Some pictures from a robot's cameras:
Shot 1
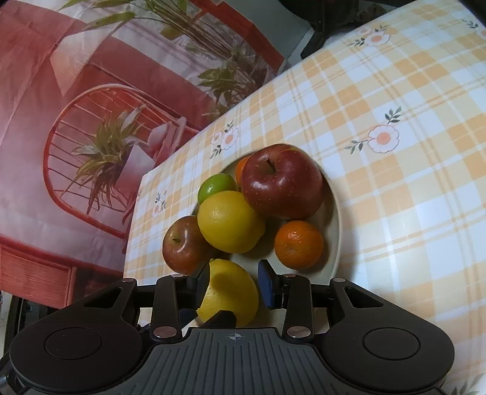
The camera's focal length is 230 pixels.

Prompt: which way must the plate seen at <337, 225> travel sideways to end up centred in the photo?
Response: left

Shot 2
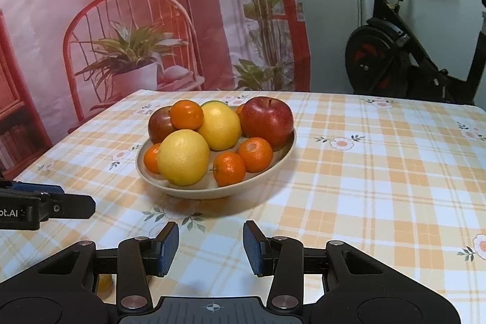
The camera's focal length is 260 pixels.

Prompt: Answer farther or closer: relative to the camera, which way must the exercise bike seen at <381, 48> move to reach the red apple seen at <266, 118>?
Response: closer

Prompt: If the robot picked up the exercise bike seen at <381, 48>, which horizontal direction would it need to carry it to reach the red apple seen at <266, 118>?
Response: left

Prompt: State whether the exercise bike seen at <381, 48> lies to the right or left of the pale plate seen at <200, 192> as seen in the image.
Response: right

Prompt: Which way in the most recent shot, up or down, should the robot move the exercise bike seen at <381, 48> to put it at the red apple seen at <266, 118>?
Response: down

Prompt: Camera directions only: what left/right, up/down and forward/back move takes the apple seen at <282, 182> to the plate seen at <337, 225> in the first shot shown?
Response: right: 0.041 metres / down: 0.030 metres / back: 0.004 metres

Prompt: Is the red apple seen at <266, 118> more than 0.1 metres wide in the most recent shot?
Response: nope

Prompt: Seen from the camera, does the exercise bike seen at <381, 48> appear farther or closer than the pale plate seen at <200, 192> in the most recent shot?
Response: farther

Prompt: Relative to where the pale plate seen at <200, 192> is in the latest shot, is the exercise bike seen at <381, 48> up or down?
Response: up

